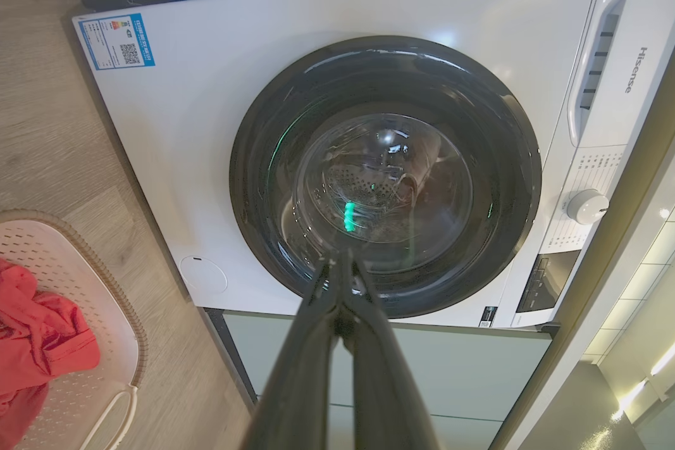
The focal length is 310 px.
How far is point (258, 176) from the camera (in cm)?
49.7
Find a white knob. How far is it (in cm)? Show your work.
Location: (586, 209)
Opposite edges: (576, 222), (598, 192)
Apparent size = sqrt((598 - 576)^2 + (222 - 192)^2) = 37 px
True size: about 5.2 cm
Depth = focal length * true size / apparent size = 310 * 5.2 / 37 = 43.6 cm
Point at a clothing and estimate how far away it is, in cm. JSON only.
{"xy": [18, 336], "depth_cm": 34.1}
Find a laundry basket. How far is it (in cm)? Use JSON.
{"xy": [33, 239], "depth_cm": 33.4}
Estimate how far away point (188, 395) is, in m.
0.792
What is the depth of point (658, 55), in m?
0.354
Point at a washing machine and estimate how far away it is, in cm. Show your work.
Location: (407, 131)
Opposite edges: (131, 163), (623, 163)
Apparent size = 623 - 131 = 492 px
True size: about 80.0 cm
Depth = focal length * true size / apparent size = 310 * 80.0 / 492 = 50.4 cm
